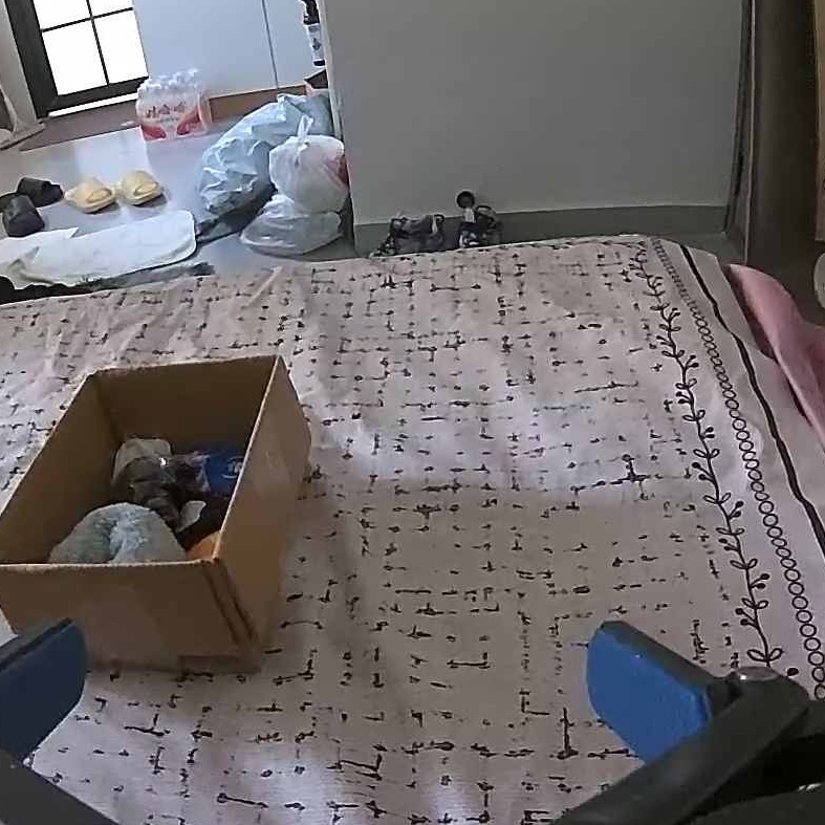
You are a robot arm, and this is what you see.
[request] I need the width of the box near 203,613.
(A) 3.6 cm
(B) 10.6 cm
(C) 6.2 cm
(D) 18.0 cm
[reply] (D)
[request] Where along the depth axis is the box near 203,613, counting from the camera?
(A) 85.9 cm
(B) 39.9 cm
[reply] (B)
